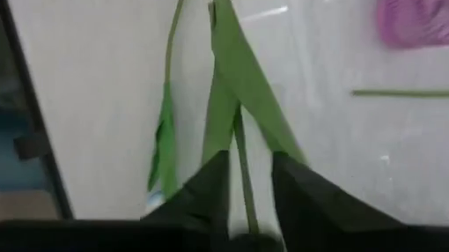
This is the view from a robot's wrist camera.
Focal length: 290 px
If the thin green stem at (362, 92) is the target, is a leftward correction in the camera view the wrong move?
yes
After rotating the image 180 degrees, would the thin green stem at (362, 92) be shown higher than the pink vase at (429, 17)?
yes
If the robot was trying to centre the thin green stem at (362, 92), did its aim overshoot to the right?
no
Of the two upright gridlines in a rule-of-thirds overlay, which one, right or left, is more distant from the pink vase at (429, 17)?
left
